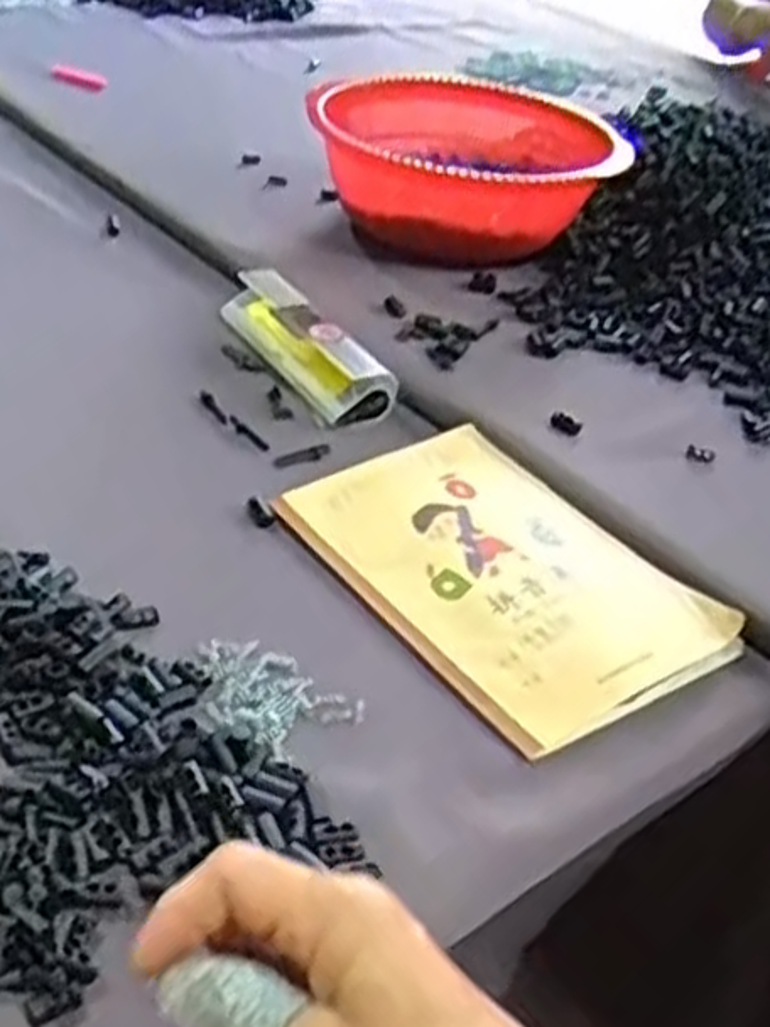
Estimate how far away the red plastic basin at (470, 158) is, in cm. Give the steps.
Endpoints: (325, 160), (635, 160)
Physical size ≈ 24.3 cm
Size in the image = 635 - 325 = 310 px
Focal length ≈ 1150 px
Distance = focal length × physical size / size in the image = 1150 × 24.3 / 310 = 90.1 cm
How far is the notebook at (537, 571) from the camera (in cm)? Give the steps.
Endpoints: (274, 503), (741, 655)
Physical size ≈ 25.2 cm
Size in the image = √((741 - 274)² + (655 - 503)²) = 491 px
Distance = focal length × physical size / size in the image = 1150 × 25.2 / 491 = 59.0 cm
